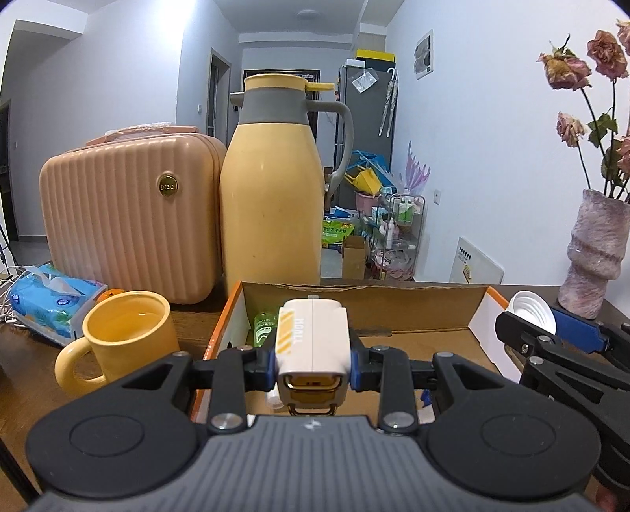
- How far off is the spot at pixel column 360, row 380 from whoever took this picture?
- 99 millimeters
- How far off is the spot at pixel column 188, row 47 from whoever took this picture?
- 1996 millimeters
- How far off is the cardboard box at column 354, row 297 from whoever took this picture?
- 346 millimeters
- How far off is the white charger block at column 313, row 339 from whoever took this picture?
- 119 millimeters
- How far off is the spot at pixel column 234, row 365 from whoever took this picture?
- 88 millimeters
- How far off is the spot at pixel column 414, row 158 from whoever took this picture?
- 2079 millimeters
